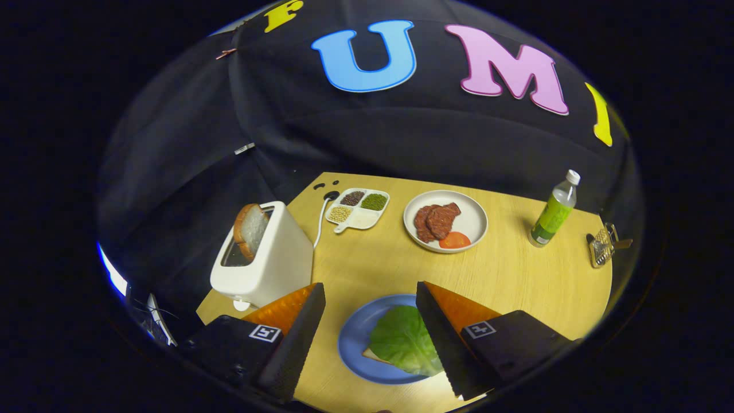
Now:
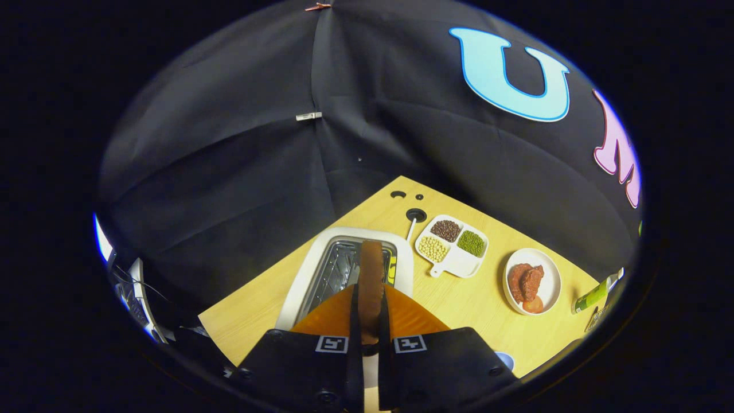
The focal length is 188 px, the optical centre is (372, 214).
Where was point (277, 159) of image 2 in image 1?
[230, 186]
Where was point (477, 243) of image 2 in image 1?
[379, 200]
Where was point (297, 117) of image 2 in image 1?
[235, 151]
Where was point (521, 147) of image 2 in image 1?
[393, 113]
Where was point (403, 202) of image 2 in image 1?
[323, 190]
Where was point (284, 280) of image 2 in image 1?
hidden
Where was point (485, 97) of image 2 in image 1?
[349, 89]
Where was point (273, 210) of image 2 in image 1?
hidden
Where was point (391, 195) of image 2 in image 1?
[314, 188]
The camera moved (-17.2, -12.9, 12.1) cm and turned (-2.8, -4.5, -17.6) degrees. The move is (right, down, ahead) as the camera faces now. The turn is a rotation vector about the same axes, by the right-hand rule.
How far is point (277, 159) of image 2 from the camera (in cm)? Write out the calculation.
Match in image 1: (230, 186)
Lens distortion: too large to triangulate
Depth by eye ≈ 57.5 cm
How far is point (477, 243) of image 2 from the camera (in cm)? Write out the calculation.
Match in image 1: (379, 200)
Lens distortion: too large to triangulate
Depth by eye ≈ 38.5 cm
